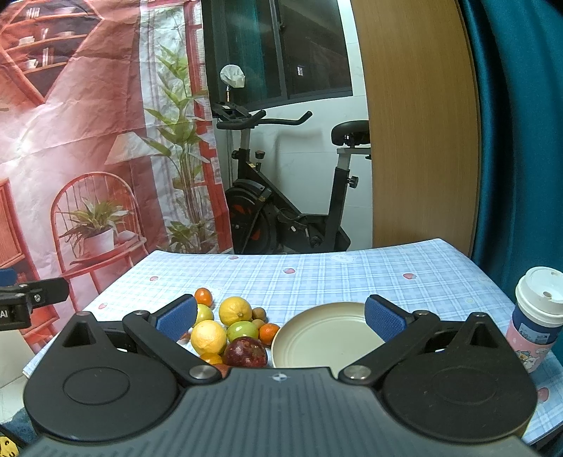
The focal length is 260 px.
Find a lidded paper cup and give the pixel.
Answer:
(535, 316)

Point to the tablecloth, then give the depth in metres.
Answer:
(316,277), 0.558 metres

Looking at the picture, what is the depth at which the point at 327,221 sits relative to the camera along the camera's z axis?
1.222m

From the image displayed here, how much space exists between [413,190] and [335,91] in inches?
35.50

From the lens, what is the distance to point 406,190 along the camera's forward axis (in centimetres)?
65.6

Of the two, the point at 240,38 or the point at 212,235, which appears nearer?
the point at 212,235

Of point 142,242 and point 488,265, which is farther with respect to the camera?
point 142,242

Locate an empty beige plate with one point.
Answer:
[324,337]

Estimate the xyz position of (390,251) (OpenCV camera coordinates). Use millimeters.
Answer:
(280, 49, 624)

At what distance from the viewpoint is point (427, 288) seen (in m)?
0.455

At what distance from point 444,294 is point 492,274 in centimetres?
27.5

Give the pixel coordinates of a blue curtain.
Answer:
[520, 123]

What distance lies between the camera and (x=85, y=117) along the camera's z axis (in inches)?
29.41

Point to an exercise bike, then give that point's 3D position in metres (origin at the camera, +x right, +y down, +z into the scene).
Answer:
(281, 196), at (0.011, -0.179, 1.328)

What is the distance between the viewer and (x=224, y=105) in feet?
4.403

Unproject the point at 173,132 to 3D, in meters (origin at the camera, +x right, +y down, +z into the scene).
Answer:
(-0.495, -0.467, 1.095)

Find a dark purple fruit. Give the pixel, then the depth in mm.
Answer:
[245, 352], 315 mm

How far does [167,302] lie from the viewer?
52.2 cm

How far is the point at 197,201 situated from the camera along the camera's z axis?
1.268 metres

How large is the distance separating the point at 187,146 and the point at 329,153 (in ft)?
2.464

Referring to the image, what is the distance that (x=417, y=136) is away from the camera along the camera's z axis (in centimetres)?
58.1

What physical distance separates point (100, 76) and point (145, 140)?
1.220ft

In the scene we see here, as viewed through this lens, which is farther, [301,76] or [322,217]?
[301,76]
